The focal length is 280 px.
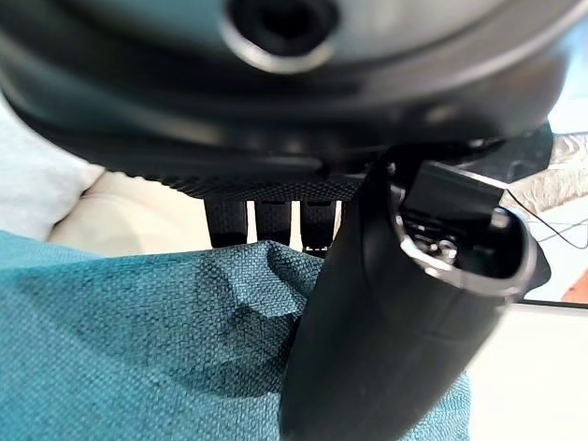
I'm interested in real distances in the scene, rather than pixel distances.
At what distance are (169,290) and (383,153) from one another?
74mm

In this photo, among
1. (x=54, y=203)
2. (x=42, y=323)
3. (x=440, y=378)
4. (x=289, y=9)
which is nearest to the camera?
(x=289, y=9)

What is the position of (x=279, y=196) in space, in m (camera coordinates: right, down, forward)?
(-0.004, -0.007, 0.083)

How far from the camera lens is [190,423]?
0.273 ft

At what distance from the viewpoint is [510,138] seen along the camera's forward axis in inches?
2.44

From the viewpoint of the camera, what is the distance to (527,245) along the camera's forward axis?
0.06 m

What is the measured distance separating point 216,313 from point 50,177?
37.2cm

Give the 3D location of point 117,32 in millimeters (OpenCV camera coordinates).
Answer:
(-27, -28, 45)

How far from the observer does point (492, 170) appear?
0.06 metres

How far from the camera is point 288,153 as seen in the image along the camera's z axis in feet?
0.20

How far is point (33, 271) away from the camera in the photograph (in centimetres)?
9.4

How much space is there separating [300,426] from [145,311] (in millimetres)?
58

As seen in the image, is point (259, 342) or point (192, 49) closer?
point (192, 49)

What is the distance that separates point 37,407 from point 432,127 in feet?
0.42

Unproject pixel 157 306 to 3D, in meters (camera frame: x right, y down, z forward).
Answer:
(-0.042, 0.027, 0.090)

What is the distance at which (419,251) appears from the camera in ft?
0.18

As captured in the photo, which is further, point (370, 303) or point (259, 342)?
point (259, 342)

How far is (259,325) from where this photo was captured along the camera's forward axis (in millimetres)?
88

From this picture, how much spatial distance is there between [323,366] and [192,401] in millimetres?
43

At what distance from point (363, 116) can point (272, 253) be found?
0.06 meters

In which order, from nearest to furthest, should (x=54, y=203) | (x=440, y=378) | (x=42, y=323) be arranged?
1. (x=440, y=378)
2. (x=42, y=323)
3. (x=54, y=203)

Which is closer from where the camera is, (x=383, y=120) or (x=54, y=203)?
(x=383, y=120)

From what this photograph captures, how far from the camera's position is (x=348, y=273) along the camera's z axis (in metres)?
0.07
